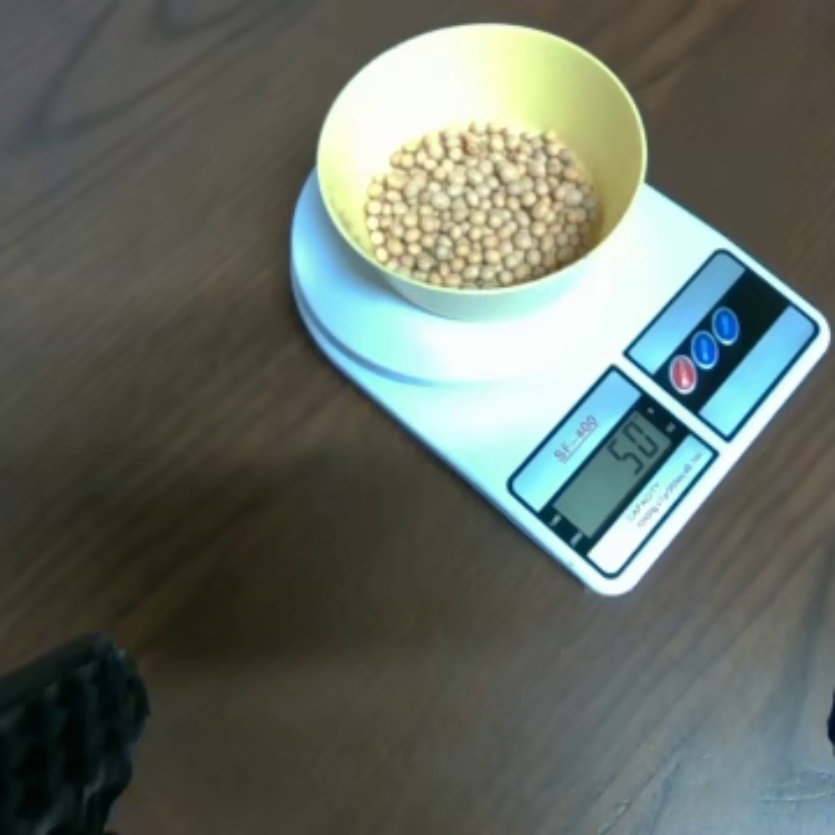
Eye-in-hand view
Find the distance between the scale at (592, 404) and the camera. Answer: 30.0 centimetres
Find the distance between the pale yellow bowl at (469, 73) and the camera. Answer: 30.3 centimetres
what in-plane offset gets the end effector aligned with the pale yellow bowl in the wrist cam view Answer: Left 0.9 centimetres, up 6.4 centimetres
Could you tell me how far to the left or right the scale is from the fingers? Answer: Right 4.0 centimetres
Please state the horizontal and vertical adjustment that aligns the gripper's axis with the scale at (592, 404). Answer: Right 4.0 centimetres, down 5.5 centimetres
